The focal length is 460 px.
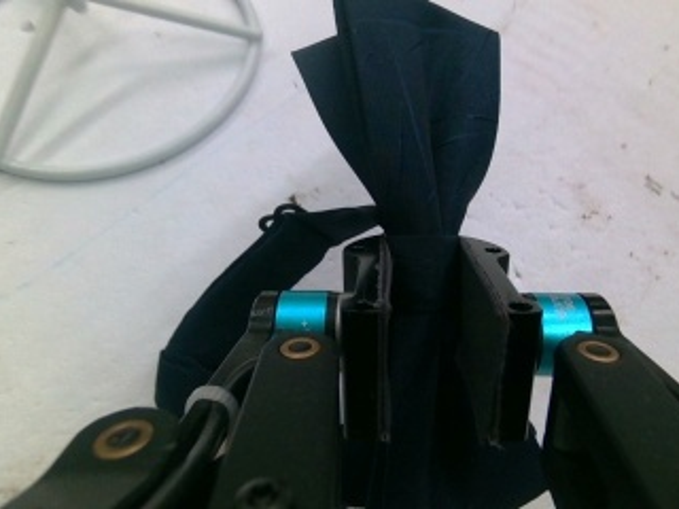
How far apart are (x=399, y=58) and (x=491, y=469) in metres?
0.08

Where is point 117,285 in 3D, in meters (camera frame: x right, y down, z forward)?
(-0.078, 0.011, 0.170)

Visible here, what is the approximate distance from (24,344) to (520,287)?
0.17 meters

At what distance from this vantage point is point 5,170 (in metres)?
0.19

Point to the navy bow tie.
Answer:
(421,128)

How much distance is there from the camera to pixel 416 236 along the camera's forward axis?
3.38 inches

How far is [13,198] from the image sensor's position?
0.608 feet

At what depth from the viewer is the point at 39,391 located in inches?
6.15

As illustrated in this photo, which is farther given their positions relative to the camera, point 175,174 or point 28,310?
point 175,174

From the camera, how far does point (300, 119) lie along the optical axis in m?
0.20

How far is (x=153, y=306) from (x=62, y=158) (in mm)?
77

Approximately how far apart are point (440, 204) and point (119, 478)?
6.6cm

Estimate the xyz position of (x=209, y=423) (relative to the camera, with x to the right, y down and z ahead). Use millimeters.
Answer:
(-17, 22, 62)

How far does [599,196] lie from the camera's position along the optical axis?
0.18 m

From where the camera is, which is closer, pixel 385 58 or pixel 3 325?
pixel 385 58

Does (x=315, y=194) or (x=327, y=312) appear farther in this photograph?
(x=315, y=194)

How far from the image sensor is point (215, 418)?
0.204ft

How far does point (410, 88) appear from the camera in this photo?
0.279ft
